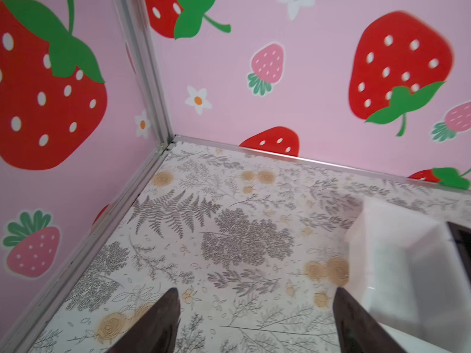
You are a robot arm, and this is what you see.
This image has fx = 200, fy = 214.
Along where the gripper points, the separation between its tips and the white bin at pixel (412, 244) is 19.3 centimetres.
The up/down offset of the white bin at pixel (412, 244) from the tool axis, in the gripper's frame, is 15.1 centimetres down.
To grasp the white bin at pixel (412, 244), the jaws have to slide right.
